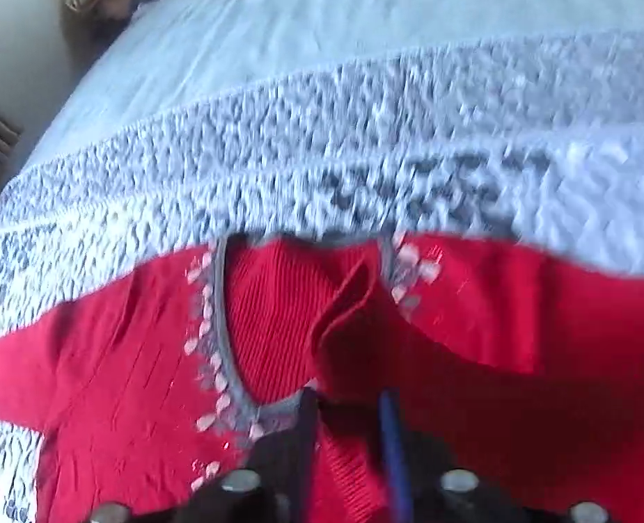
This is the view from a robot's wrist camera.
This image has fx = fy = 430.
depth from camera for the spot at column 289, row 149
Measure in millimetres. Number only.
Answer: 419
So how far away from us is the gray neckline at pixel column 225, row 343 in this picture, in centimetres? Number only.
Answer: 31.2
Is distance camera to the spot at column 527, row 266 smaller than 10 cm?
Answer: no
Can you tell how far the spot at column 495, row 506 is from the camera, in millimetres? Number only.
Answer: 62
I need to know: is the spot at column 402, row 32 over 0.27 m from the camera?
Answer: yes
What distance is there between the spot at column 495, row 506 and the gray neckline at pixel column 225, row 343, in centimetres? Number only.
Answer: 27.2
